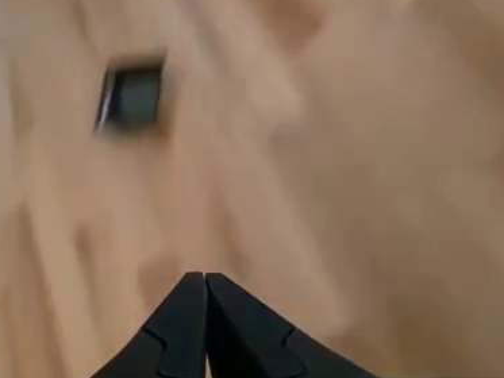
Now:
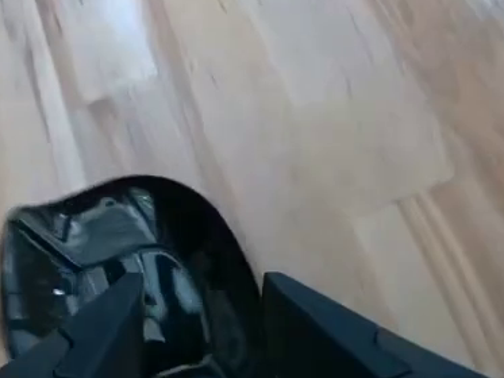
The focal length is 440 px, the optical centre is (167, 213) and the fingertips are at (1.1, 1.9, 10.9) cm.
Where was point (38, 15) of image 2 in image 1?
[222, 78]
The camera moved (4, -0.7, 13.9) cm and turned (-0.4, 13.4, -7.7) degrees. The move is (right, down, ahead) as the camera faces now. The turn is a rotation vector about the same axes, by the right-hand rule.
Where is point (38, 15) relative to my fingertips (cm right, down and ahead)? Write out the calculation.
Same point in image 1: (222, 78)
Lens distortion: small
Corrected for the turn = (222, 78) rotated by (0.4, -13.4, 7.7) degrees = (137, 77)
Disparity in x = 137 - 38 = 99 px
Pixels from centre = 137 - 167 = -30 px
Depth = (focal length * move right - pixels from centre * move ahead) / disparity = (440 * 4 - (-30) * 13.9) / 99 = (1760 - (-417)) / 99 = 2177 / 99 = 22.0 cm
Right of the camera = (x - centre x) * depth / focal length = (38 - 167) * 22.0 / 440 = -6.5 cm
Down from the camera = (y - centre y) * depth / focal length = (15 - 213) * 22.0 / 440 = -9.9 cm
From the fingertips = (right, down, depth) - fingertips = (-6.5, -9.9, 22.0) - (1.1, 1.9, 10.9) = (-7.6, -11.8, 11.1) cm
Would closing now pinch that exact spot? no
